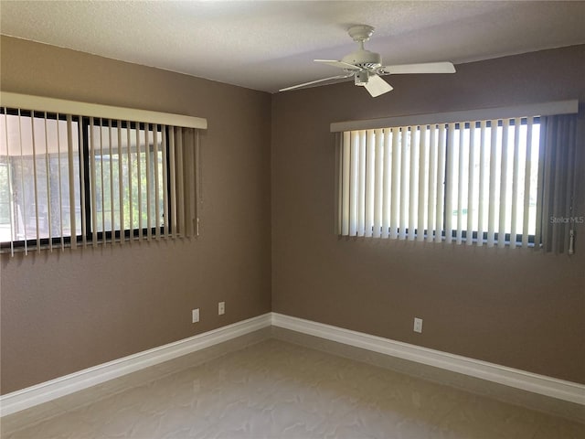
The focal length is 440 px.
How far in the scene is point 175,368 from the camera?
11.6 feet

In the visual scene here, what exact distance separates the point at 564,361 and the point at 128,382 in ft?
9.96

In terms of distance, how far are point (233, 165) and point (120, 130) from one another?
113cm

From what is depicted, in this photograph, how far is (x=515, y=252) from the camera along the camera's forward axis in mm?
3062

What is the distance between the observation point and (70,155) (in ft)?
9.55

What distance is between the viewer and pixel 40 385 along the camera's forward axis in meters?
2.87

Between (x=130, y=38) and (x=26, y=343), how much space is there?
2.01 m

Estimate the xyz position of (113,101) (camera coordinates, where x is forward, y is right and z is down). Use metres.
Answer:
(3.14, -1.27, -0.84)

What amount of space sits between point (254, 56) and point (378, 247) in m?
1.81

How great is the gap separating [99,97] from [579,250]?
3.36m

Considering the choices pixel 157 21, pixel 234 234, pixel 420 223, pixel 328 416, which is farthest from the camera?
pixel 234 234

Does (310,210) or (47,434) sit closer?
(47,434)

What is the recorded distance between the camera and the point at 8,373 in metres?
2.73

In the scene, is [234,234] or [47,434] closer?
[47,434]

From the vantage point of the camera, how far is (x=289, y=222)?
170 inches

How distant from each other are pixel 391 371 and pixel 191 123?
256 centimetres

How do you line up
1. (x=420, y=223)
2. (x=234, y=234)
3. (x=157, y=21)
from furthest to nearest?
1. (x=234, y=234)
2. (x=420, y=223)
3. (x=157, y=21)

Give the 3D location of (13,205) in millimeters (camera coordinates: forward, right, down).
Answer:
(2686, -1695, -86)

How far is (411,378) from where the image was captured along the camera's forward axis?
3.43 metres

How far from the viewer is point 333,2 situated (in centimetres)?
213

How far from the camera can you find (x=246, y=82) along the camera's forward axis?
3879 millimetres

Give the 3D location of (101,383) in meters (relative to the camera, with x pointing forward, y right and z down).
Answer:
(3.16, -1.36, 1.17)
